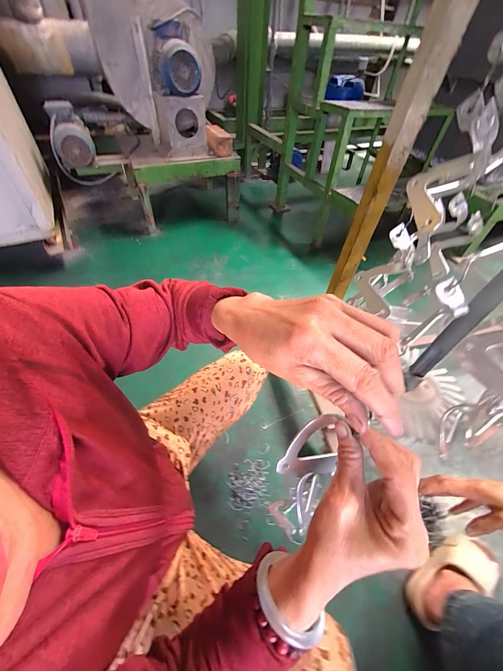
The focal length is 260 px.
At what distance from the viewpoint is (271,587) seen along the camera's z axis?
0.715 feet

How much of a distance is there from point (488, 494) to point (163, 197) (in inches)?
81.99

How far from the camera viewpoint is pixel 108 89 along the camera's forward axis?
4.909ft

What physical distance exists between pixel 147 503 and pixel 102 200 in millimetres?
2001

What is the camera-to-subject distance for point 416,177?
27.6 cm

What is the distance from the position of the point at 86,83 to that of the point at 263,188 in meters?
1.172

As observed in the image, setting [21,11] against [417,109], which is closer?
[417,109]

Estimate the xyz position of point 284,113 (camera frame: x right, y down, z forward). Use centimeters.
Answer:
(27.7, -186.6, 219.0)

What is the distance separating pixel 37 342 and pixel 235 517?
0.690 m

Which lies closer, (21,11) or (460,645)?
(460,645)

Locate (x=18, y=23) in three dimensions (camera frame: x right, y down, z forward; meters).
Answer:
(-1.014, -1.354, 1.133)

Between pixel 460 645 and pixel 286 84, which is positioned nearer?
pixel 460 645

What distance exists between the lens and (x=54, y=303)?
0.728 feet

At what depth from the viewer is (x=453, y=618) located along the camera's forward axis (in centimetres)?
49.7

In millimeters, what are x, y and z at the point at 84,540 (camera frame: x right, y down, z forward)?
(-122, 150, 191)

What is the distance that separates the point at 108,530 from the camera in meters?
0.221

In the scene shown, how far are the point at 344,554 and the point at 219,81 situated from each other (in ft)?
8.242

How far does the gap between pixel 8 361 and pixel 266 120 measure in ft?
9.288

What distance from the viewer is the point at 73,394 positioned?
0.704 feet

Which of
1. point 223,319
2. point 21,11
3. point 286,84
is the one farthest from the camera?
point 286,84

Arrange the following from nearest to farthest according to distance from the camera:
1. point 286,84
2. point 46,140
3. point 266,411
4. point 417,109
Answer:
point 417,109
point 266,411
point 46,140
point 286,84

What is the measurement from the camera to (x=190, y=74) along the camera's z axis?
3.524ft

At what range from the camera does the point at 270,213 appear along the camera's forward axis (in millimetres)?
1802
